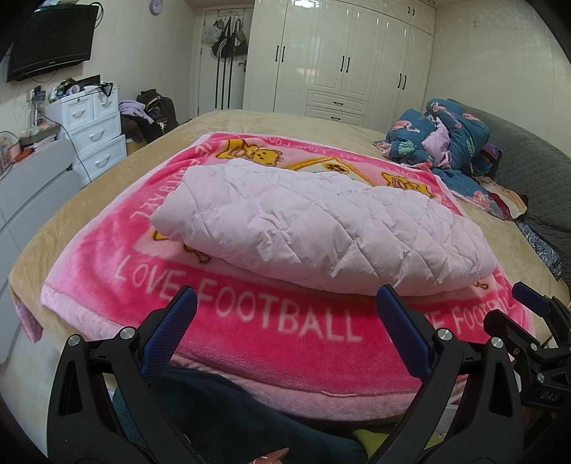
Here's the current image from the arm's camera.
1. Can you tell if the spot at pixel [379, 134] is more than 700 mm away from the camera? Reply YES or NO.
YES.
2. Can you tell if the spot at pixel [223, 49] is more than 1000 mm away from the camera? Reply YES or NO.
YES.
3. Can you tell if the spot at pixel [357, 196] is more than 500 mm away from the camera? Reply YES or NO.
NO.
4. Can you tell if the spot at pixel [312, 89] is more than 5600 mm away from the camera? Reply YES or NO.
NO.
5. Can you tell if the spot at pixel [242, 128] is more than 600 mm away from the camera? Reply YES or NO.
YES.
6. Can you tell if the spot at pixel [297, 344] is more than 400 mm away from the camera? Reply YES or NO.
NO.
